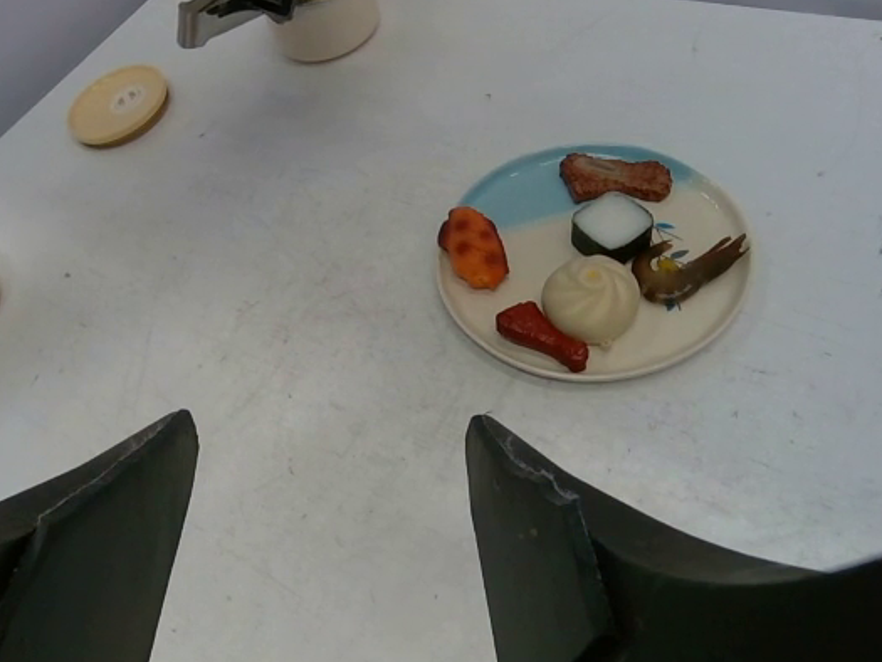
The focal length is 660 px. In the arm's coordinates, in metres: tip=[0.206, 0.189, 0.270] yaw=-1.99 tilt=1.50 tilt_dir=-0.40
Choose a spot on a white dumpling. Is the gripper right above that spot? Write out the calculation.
White dumpling: pixel (593, 293)
Where the gripper would land: (461, 651)
Offset right in the image ≈ 0.101 m
Offset up in the image ≈ 0.191 m
Image right, in the arm's axes = (cos(yaw), sin(yaw)) = (cos(-1.99), sin(-1.99)) = (-0.407, -0.913)
Image up, in the arm's axes = (-sin(yaw), cos(yaw)) = (0.913, -0.407)
Move = offset right * image right + offset up * image up = 0.101 * (-0.407, -0.913) + 0.191 * (0.913, -0.407) = (0.133, -0.170) m
Target = tip + move = (0.206, 0.189) + (0.133, -0.170) = (0.339, 0.019) m
Distance to move = sqrt(0.133^2 + (-0.170)^2) = 0.216 m
Lined up (within 0.02 m)? 0.216 >= 0.02, so no
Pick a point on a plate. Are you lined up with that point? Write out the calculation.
Plate: pixel (521, 195)
Where the gripper would land: (461, 651)
Offset right in the image ≈ 0.074 m
Offset up in the image ≈ 0.319 m
Image right, in the arm's axes = (cos(yaw), sin(yaw)) = (cos(-1.99), sin(-1.99)) = (-0.407, -0.913)
Image up, in the arm's axes = (-sin(yaw), cos(yaw)) = (0.913, -0.407)
Move = offset right * image right + offset up * image up = 0.074 * (-0.407, -0.913) + 0.319 * (0.913, -0.407) = (0.261, -0.197) m
Target = tip + move = (0.206, 0.189) + (0.261, -0.197) = (0.467, -0.008) m
Distance to move = sqrt(0.261^2 + (-0.197)^2) = 0.327 m
Lined up (within 0.02 m)? 0.327 >= 0.02, so no
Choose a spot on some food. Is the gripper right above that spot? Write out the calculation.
Food: pixel (469, 239)
Where the gripper would land: (461, 651)
Offset right in the image ≈ 0.031 m
Offset up in the image ≈ 0.262 m
Image right, in the arm's axes = (cos(yaw), sin(yaw)) = (cos(-1.99), sin(-1.99)) = (-0.407, -0.913)
Image up, in the arm's axes = (-sin(yaw), cos(yaw)) = (0.913, -0.407)
Move = offset right * image right + offset up * image up = 0.031 * (-0.407, -0.913) + 0.262 * (0.913, -0.407) = (0.227, -0.135) m
Target = tip + move = (0.206, 0.189) + (0.227, -0.135) = (0.433, 0.054) m
Distance to move = sqrt(0.227^2 + (-0.135)^2) = 0.264 m
Lined up (within 0.02 m)? 0.264 >= 0.02, so no
